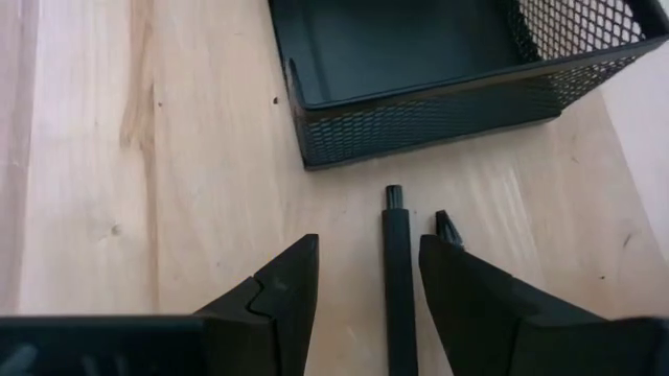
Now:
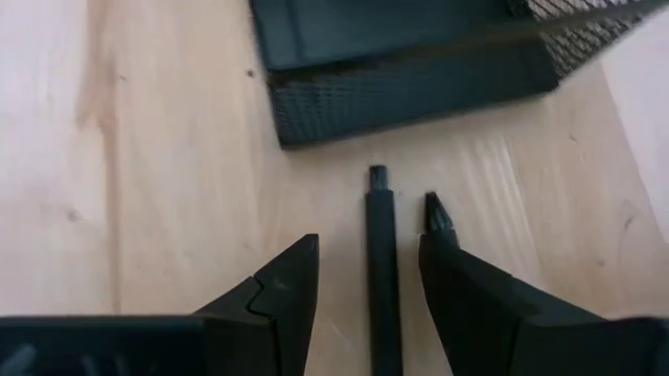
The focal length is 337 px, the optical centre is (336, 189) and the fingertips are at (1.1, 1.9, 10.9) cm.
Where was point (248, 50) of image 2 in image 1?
[275, 80]
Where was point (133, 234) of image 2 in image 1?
[170, 247]
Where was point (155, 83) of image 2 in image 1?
[189, 109]
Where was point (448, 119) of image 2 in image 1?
[459, 142]
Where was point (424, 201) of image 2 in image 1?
[435, 218]
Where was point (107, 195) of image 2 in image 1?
[146, 212]
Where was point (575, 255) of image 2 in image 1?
[578, 271]
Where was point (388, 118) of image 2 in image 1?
[403, 142]
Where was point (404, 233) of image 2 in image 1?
[418, 248]
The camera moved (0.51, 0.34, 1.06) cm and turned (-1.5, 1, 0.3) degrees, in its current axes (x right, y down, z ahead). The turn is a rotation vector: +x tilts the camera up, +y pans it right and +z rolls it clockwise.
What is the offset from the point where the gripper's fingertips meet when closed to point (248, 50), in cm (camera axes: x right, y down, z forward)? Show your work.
Match in image 1: (275, 80)
Lens distortion: small
With the camera's turn undone = (275, 80) rotated by (1.5, -1, -0.3) degrees = (268, 70)
Shift in x = 268 - 248 = 20 px
Pixels from centre = 268 - 336 = -68 px
Depth = (focal length * move right - pixels from centre * move ahead) / shift = (337 * 0.51 - (-68) * 1.06) / 20 = (171.87 - (-72.08)) / 20 = 243.95 / 20 = 12.2 cm
Right of the camera = (x - centre x) * depth / focal length = (248 - 336) * 12.2 / 337 = -3.2 cm
Down from the camera = (y - centre y) * depth / focal length = (50 - 189) * 12.2 / 337 = -5.0 cm
From the fingertips = (right, down, depth) - fingertips = (-3.2, -5.0, 12.2) - (1.1, 1.9, 10.9) = (-4.3, -6.9, 1.3) cm
Between the fingers? no
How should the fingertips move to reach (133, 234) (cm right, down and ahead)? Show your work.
Match in image 1: (170, 247)
Lens distortion: small
With the camera's turn undone = (170, 247) rotated by (1.5, -1, -0.3) degrees = (164, 239)
Shift in x = 164 - 133 = 31 px
Pixels from centre = 164 - 336 = -172 px
Depth = (focal length * move right - pixels from centre * move ahead) / shift = (337 * 0.51 - (-172) * 1.06) / 31 = (171.87 - (-182.32)) / 31 = 354.19 / 31 = 11.4 cm
Right of the camera = (x - centre x) * depth / focal length = (133 - 336) * 11.4 / 337 = -6.9 cm
Down from the camera = (y - centre y) * depth / focal length = (234 - 189) * 11.4 / 337 = 1.5 cm
From the fingertips = (right, down, depth) - fingertips = (-6.9, 1.5, 11.4) - (1.1, 1.9, 10.9) = (-8.0, -0.4, 0.5) cm
Between the fingers? no
